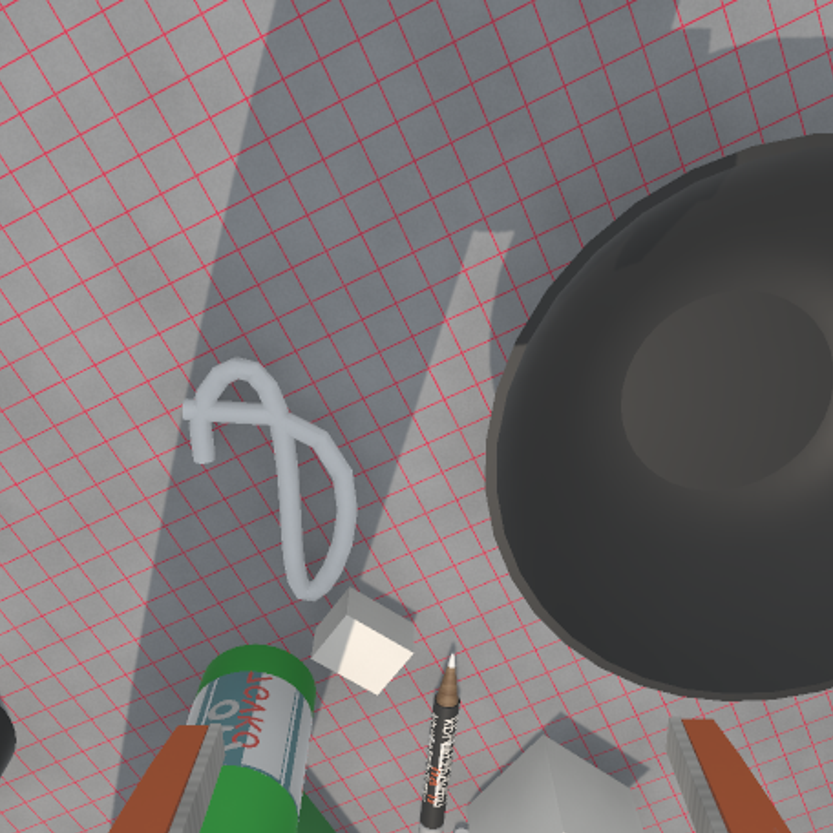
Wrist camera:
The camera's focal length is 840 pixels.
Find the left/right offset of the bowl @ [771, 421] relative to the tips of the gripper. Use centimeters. right 10.6 centimeters
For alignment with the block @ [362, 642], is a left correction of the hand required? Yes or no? yes
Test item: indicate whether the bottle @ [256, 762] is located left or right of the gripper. left
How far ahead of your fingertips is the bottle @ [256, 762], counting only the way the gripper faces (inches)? about 3.8 inches
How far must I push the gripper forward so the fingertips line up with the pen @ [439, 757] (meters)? about 0.145 meters
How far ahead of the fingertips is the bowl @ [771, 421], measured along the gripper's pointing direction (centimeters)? about 14.7 centimeters
